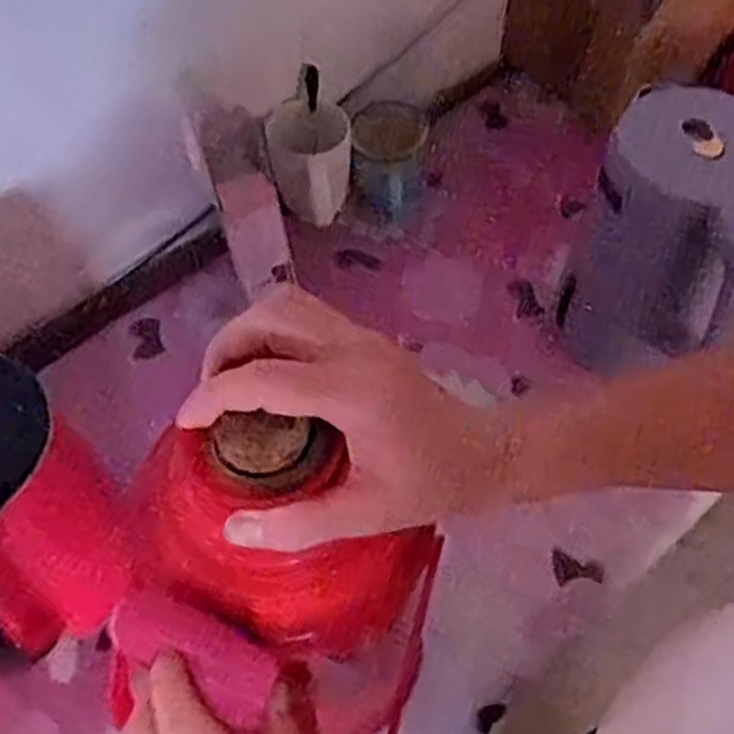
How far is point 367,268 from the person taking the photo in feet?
2.85

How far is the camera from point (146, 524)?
0.71 meters

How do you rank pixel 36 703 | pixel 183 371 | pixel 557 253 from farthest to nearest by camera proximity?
pixel 557 253
pixel 183 371
pixel 36 703

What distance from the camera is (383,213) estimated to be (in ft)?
2.95

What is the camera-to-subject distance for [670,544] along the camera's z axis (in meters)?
0.69

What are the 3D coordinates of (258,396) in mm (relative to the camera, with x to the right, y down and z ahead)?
(-46, 13, 350)

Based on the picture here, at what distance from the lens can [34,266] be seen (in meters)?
0.80

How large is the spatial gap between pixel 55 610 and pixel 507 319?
524 mm

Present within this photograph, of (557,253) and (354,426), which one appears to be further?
(557,253)

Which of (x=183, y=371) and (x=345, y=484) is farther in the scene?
(x=183, y=371)

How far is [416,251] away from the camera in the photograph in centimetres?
90.7

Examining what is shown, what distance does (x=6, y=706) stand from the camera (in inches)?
25.28

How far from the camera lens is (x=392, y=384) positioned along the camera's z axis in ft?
1.19

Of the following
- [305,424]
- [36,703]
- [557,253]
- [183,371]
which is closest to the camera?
[305,424]

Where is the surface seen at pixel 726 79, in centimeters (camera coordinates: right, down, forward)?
(46.9, -37.5, 108.7)

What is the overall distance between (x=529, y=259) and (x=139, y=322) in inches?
16.62

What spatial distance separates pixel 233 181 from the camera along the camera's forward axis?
78.3 cm

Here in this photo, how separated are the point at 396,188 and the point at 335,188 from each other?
67mm

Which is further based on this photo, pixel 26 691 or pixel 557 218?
pixel 557 218

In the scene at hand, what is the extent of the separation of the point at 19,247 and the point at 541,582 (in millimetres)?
562

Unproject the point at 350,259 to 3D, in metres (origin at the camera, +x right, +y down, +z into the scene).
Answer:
(-0.017, -0.111, 0.861)

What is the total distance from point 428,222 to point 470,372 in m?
0.18

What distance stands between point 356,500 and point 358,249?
0.53 m
